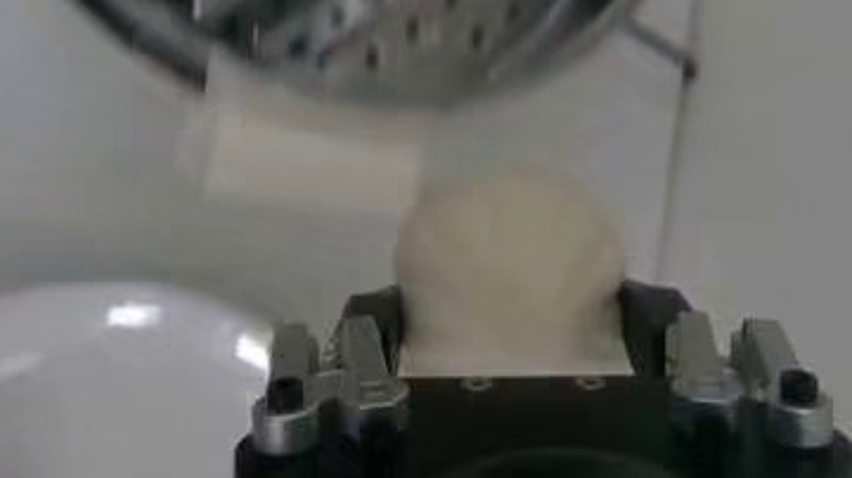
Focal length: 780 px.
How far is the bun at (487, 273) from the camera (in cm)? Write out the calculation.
Physical size ≈ 6.4 cm
Endpoints: (398, 275), (623, 271)
Size in pixels = √((623 − 398)² + (275 − 271)²) = 225 px
Depth = focal length × physical size ÷ size in pixels = 780 × 6.4 ÷ 225 = 22.2 cm
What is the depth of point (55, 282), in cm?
41.8
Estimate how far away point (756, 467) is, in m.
0.141
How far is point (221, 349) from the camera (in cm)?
43.3
